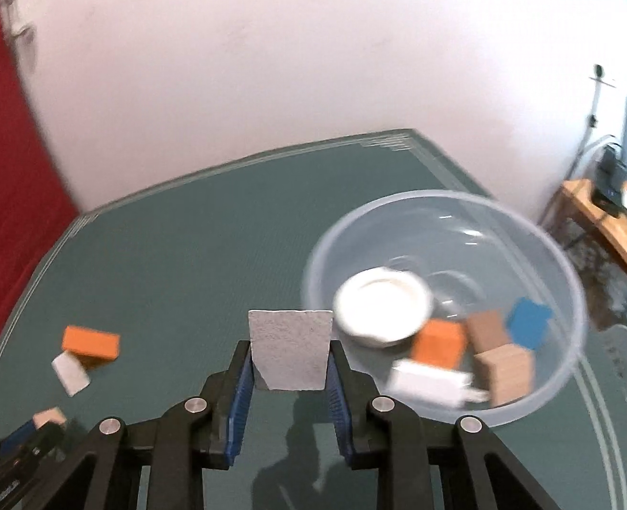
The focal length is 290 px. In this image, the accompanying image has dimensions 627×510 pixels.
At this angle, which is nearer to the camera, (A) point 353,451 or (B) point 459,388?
(A) point 353,451

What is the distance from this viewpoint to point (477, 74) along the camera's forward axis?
43.1cm

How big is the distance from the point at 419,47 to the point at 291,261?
459 mm

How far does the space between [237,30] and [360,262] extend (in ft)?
1.477

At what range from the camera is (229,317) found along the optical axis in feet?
0.795

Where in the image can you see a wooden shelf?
[614,232]

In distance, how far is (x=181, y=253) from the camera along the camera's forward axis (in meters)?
0.325

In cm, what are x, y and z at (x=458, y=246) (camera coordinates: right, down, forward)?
(13.9, -0.9, 25.7)

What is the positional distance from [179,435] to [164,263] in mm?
294

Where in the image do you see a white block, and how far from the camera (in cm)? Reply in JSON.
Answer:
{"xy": [291, 349], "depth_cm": 11.1}

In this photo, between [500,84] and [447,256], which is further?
[500,84]

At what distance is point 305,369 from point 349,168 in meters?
0.348

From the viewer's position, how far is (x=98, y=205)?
57.5 centimetres

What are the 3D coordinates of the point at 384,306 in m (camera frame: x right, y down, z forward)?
(0.050, 0.035, 0.200)

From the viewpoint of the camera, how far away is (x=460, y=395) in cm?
13.0

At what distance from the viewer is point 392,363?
0.601ft

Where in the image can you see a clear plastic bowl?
(544, 241)

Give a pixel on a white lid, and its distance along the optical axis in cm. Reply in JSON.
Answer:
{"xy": [381, 313], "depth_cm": 19.5}

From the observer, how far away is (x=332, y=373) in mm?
103

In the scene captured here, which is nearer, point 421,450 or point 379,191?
point 421,450

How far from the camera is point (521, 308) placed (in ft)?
0.559
